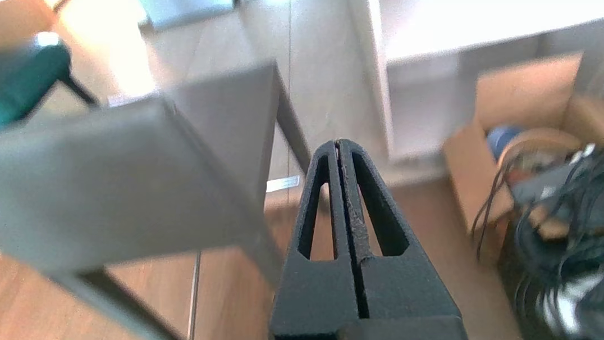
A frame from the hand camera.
How far is the grey stool seen at (106, 194) to the spot at pixel (564, 220) (millimetres)? -> about 733 millimetres
Compute the depth of the grey stool seen at (106, 194) in camera coordinates. In millimetres, please. -> about 417 millimetres
Could you estimate how far the spot at pixel (37, 130) is from the camera (millimetres)? -> about 354 millimetres
How far is the spot at pixel (37, 130) away from the spot at pixel (227, 150) (millimetres)? -> about 288 millimetres
